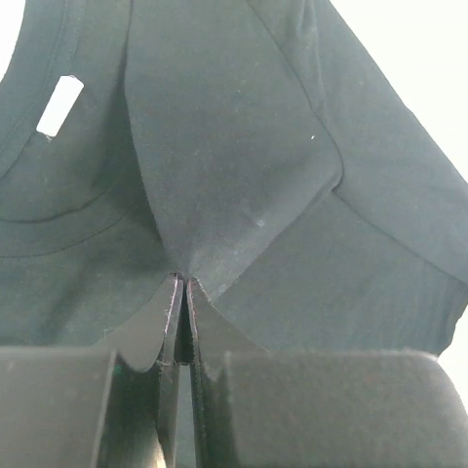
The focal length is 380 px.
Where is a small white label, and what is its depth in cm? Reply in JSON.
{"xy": [68, 88], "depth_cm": 20.1}
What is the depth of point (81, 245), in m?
0.235
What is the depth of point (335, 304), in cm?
41.7
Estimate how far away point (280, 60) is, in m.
0.283
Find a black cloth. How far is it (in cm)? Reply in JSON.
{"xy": [237, 150], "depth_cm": 28.6}
